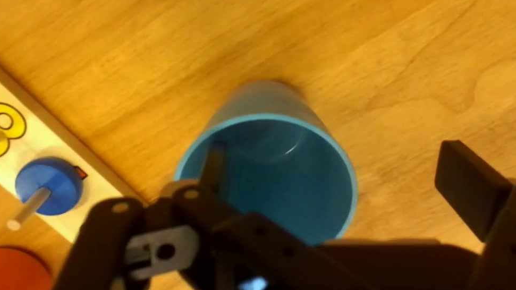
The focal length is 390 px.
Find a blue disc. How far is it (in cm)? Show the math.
Position in the image: (48, 186)
Edge pixels: (20, 169), (78, 202)
Apparent size = sqrt((78 - 20)^2 + (202 - 169)^2) = 67 px
Real size ≈ 3.8 cm
Depth = focal length * real size / apparent size = 390 * 3.8 / 67 = 22.1 cm
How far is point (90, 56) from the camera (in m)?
0.225
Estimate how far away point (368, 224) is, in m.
0.268
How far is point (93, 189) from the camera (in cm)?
24.5
